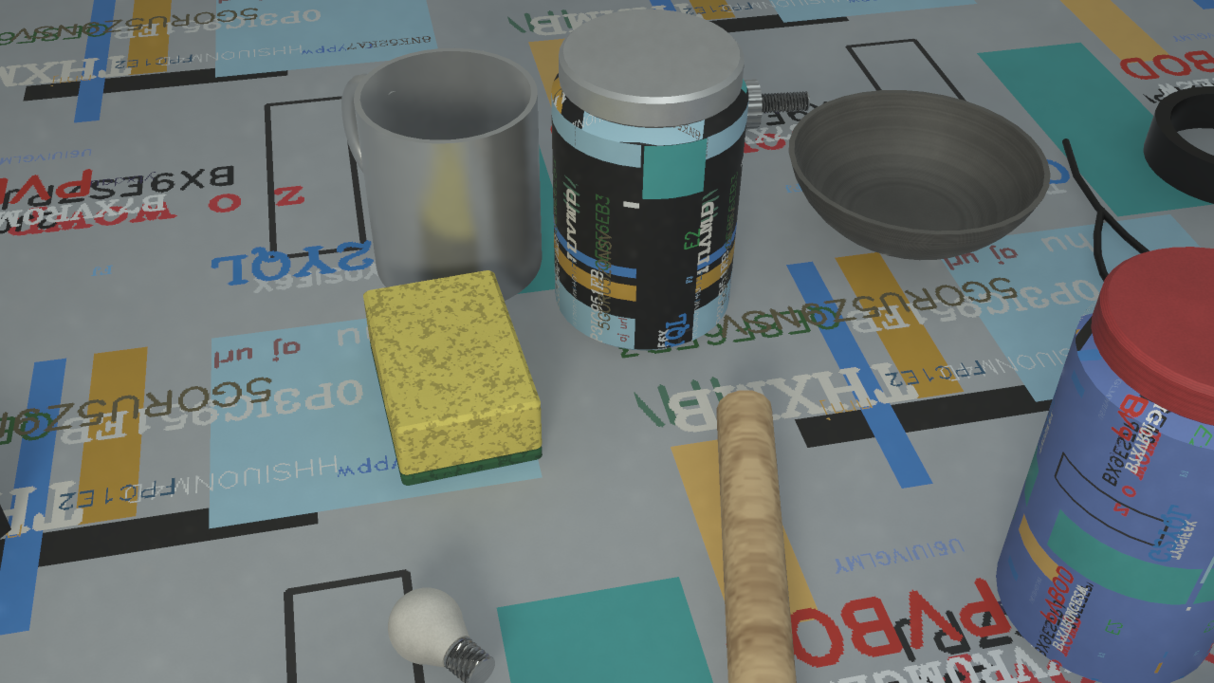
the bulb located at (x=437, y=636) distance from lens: 47.4 cm
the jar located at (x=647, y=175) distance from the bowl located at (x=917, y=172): 24.1 cm
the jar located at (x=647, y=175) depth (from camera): 55.2 cm
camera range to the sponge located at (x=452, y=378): 56.0 cm
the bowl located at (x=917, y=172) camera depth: 73.1 cm
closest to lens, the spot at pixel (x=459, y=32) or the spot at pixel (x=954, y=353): the spot at pixel (x=954, y=353)
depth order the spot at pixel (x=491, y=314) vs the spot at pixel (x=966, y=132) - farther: the spot at pixel (x=966, y=132)
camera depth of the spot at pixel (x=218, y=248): 68.3 cm
